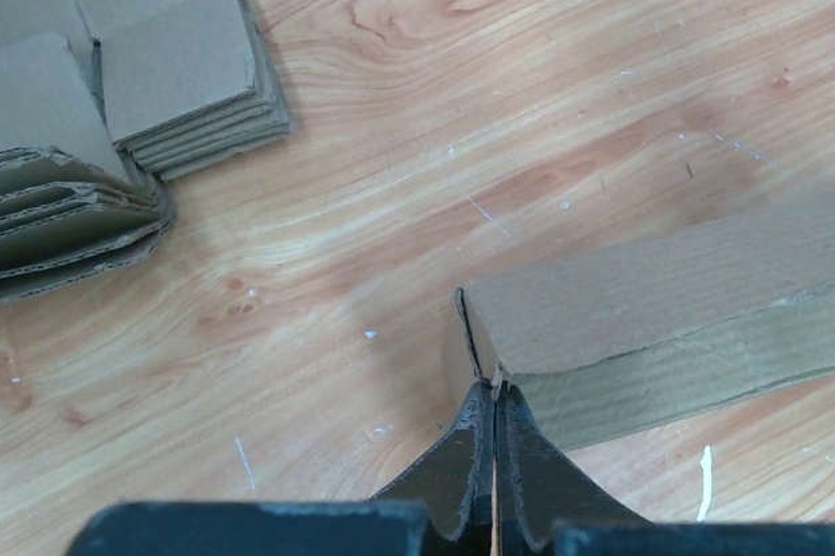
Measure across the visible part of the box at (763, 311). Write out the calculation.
True size ≈ 5.2 cm
Edge pixels: (739, 216), (783, 385)
Size in the image = √((783 - 739)² + (385 - 216)²) = 175 px
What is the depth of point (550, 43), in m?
0.274
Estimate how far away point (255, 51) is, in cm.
21.2
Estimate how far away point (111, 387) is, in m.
0.226
